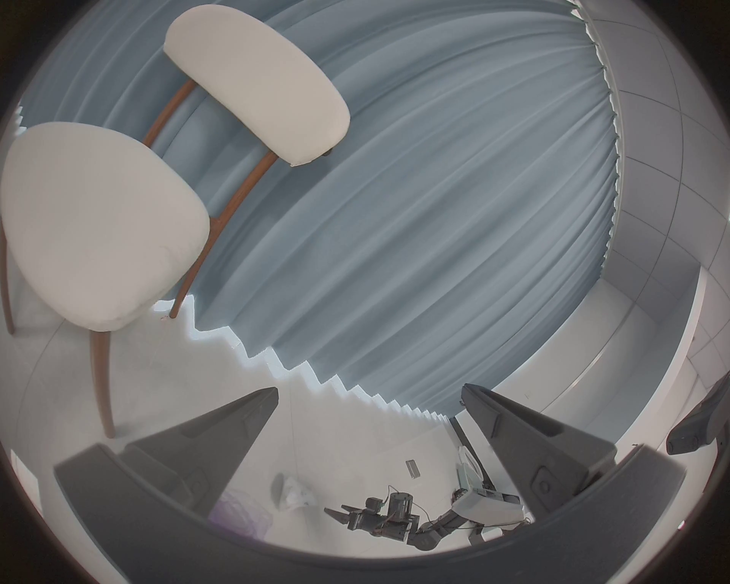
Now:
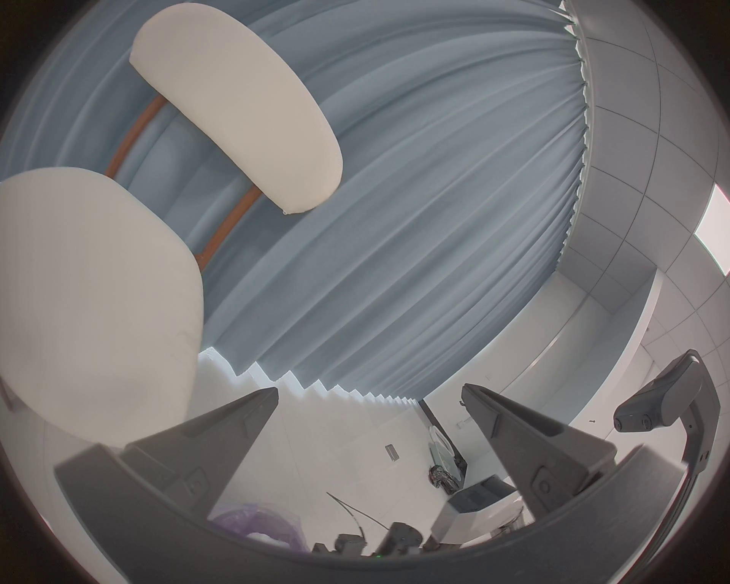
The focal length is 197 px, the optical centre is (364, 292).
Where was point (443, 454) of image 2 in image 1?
[471, 477]
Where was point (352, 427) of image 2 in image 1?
[371, 435]
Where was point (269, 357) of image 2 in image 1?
[286, 343]
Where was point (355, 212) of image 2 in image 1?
[375, 187]
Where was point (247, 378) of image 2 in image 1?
[260, 363]
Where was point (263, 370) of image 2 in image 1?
[278, 356]
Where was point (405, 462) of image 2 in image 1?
[427, 481]
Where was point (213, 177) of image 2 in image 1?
[237, 151]
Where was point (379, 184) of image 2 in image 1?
[399, 159]
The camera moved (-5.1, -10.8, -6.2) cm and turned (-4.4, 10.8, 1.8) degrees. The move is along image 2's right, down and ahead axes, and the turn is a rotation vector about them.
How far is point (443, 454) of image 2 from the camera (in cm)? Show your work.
In image 1: (471, 477)
Lens distortion: too large to triangulate
Depth ~ 157.7 cm
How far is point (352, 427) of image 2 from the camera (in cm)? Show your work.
In image 1: (371, 435)
Lens distortion: too large to triangulate
Depth ~ 102.9 cm
